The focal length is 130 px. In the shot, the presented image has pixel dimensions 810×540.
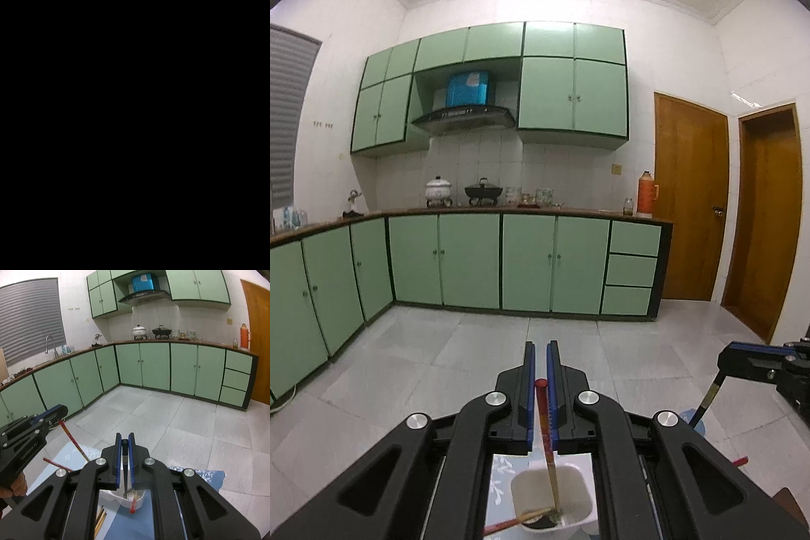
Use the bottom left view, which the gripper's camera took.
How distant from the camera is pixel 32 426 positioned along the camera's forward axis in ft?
0.423

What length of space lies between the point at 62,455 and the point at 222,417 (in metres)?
1.593

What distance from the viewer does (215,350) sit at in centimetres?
117.4

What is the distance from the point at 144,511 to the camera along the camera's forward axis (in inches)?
9.77

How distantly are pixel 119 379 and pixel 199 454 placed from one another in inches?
70.57

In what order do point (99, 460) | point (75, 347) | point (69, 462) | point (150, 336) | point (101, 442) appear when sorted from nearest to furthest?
point (99, 460) < point (69, 462) < point (101, 442) < point (75, 347) < point (150, 336)

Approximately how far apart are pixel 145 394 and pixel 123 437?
910 mm

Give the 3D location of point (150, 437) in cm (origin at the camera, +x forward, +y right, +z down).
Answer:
(116.5, 15.0, 30.3)

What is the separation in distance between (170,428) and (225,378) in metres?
0.953

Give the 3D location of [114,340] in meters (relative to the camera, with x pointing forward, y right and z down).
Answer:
(2.470, -0.427, -1.391)

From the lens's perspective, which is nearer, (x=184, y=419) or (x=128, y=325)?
(x=184, y=419)

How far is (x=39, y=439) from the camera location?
0.105m

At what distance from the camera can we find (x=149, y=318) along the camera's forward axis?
6.055ft

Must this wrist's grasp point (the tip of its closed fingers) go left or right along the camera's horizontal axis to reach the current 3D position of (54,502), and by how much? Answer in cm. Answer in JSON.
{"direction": "left", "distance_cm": 2.8}

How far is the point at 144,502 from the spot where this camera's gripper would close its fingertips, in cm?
27.3

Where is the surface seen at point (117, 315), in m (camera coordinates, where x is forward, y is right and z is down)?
(2.080, -0.313, -1.788)

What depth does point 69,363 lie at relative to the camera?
131.9 cm

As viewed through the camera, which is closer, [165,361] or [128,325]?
[165,361]

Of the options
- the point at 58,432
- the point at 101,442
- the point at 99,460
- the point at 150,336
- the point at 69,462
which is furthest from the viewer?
the point at 150,336

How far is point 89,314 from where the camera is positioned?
1.869 m

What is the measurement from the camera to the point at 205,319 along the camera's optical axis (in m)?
1.391

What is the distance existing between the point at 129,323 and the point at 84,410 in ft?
5.978

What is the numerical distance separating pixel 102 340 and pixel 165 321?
1.301m

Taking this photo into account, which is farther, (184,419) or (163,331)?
(163,331)

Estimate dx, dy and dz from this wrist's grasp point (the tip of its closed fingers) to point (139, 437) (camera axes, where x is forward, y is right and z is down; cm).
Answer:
(105.3, 6.0, 27.1)

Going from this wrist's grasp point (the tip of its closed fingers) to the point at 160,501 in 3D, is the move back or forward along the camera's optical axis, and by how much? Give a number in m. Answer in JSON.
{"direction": "back", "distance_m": 0.082}

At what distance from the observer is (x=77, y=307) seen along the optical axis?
1600 millimetres
